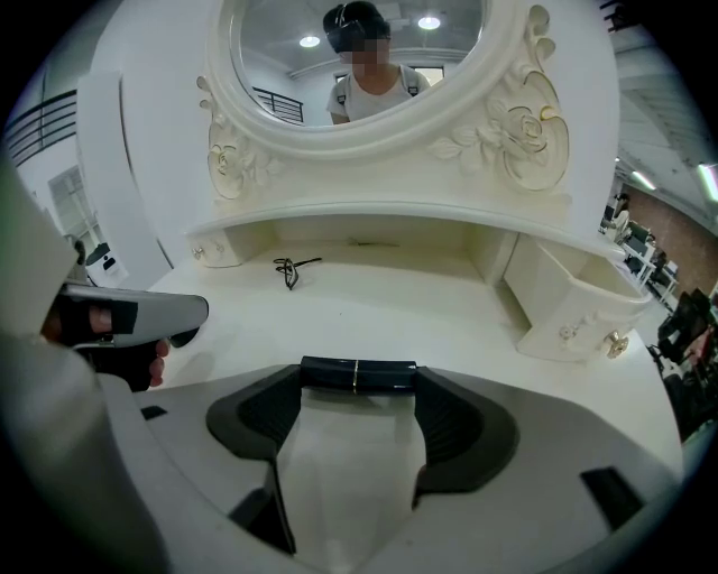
Q: Based on this photo, what's the distance between the dark lipstick tube at pixel (337, 373) and the surface at (394, 178)? In millimeters, please.
A: Approximately 250 mm.
Q: What's the distance between the surface at (238, 213) and the surface at (399, 333)? In millimeters, please.
A: My estimate is 249 mm.
Q: Estimate the true distance between the surface at (426, 159) and the surface at (436, 345). In millimeters, please.
A: 231 mm or so.
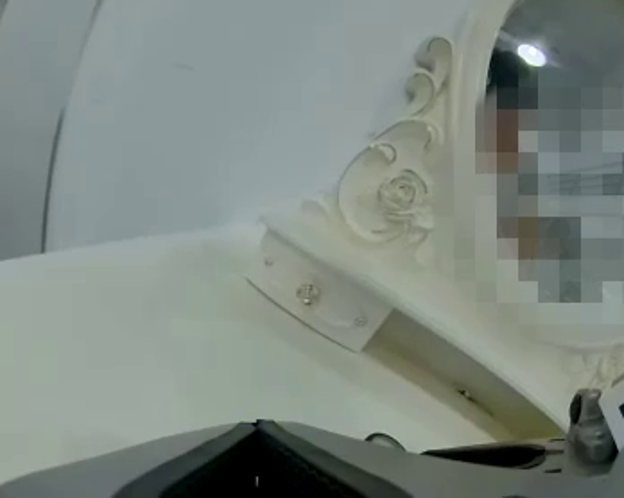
Q: Based on this photo, what's the distance between the surface at (226, 446) and the surface at (458, 398)? In millimeters, please.
A: Approximately 397 mm.
Q: What's the distance between the knob at pixel (305, 296) and the surface at (420, 129)? In millimeters, please.
A: My estimate is 272 mm.
Q: Estimate the true distance between the surface at (183, 314) and the surface at (251, 409). In millimeters, please.
A: 106 mm or so.
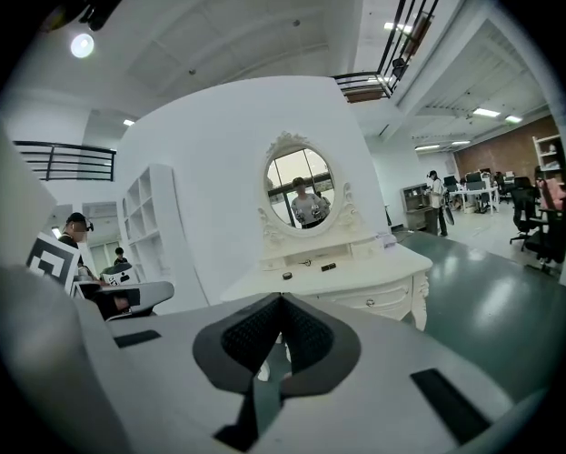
Q: Based on this photo, what's the distance between the compact at pixel (286, 276) and the surface at (362, 163)? In millimeters, please.
A: Approximately 835 mm.
Q: What's the distance between the surface at (180, 214) and the surface at (399, 138)? In millimeters, please.
A: My estimate is 4980 mm.
Q: Estimate the true distance between the surface at (306, 106) and the surface at (378, 157). In millimeters, please.
A: 3323 mm or so.
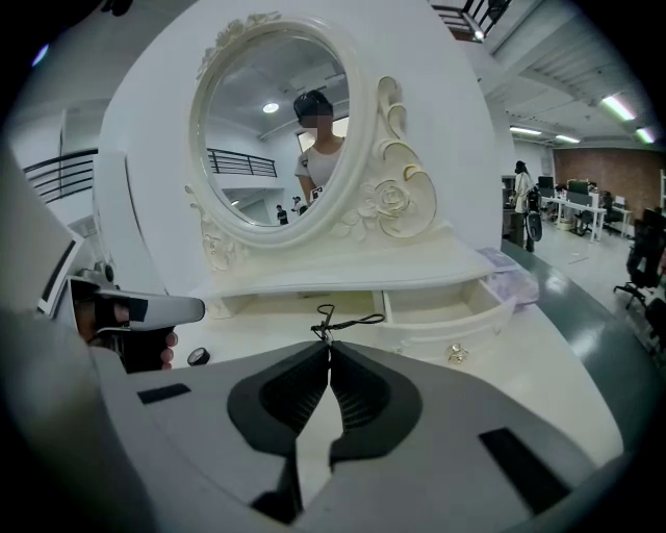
Q: Based on this photo, what's the distance between the open drawer at pixel (447, 311) and the surface at (443, 305)? In millimeters, please.
A: Approximately 13 mm.
Q: What's the distance between the surface at (435, 252) and the surface at (403, 132)? In millimeters, please.
A: My estimate is 217 mm.
Q: Estimate the true distance between the surface at (439, 252) and the surface at (398, 153). In millimeters, please.
A: 185 mm or so.
